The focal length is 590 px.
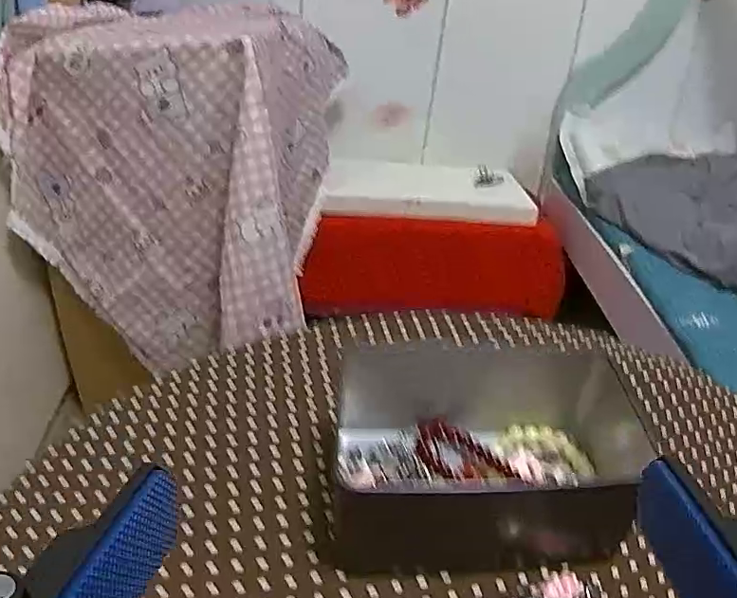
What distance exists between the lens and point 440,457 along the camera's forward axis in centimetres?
31.0

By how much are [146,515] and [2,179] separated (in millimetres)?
1009

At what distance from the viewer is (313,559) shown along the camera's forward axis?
0.256 meters

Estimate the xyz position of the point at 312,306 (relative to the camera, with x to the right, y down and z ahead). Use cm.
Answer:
(-14.6, 1.9, 153.0)

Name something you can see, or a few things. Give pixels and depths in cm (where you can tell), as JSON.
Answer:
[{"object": "red bead bracelet", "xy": [451, 449]}, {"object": "dark metal tin", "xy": [481, 521], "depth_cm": 22.7}]

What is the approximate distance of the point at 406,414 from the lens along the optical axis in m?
0.315

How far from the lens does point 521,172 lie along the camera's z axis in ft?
5.676

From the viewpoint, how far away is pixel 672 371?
15.43 inches

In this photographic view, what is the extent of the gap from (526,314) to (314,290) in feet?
1.913

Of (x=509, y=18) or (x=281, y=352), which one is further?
(x=509, y=18)

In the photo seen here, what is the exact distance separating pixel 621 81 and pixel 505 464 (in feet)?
5.280

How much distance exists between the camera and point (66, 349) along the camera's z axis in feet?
3.753

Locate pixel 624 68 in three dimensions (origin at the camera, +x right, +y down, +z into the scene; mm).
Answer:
(749, -689, 1526)

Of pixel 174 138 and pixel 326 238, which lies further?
pixel 326 238

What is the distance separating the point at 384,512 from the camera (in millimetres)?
221

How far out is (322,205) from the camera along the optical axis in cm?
144.5

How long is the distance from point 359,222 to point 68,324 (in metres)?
0.724

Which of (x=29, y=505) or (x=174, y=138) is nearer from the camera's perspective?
(x=29, y=505)
